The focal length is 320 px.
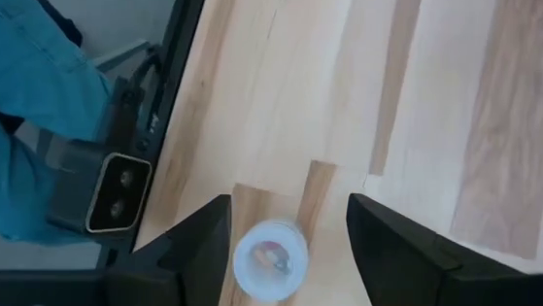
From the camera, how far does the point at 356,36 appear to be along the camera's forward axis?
206 mm

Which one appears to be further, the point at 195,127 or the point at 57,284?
the point at 195,127

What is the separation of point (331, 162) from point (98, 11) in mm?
1237

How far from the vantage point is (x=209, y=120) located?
20.8cm

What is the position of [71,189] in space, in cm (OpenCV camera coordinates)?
(-10.0, 1.8, 15.3)

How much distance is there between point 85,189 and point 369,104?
0.167m

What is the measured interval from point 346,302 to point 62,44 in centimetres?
61.2

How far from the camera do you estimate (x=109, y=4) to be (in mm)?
1111

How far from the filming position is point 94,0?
111.5cm

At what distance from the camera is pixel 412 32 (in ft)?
0.665

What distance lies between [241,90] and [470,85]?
142 mm

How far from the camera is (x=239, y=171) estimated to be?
0.661 ft

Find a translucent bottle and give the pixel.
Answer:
(269,260)

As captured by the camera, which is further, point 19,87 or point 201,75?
point 19,87

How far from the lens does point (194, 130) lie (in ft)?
0.683

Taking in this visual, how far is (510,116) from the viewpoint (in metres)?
0.190

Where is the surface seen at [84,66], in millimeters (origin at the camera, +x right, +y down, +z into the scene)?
(-333, -154, 548)

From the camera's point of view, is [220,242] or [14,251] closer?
[220,242]
